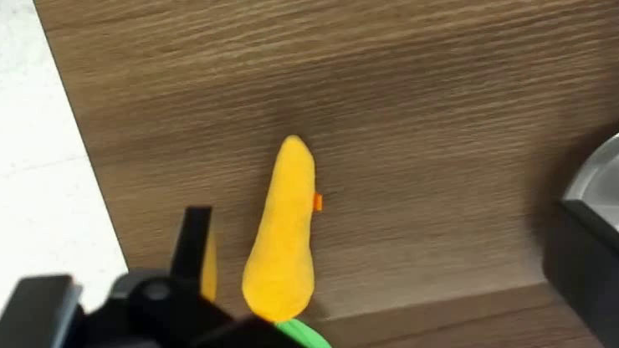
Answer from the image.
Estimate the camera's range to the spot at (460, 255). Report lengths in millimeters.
roughly 392 millimeters
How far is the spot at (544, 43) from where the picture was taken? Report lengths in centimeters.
roughly 34.1 centimeters
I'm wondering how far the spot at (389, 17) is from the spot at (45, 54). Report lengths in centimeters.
roughly 87.0 centimeters
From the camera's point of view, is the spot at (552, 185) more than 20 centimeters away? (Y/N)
Y
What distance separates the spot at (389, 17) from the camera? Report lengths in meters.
roughly 0.336 meters
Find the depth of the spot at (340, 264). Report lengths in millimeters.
roughly 394 millimeters
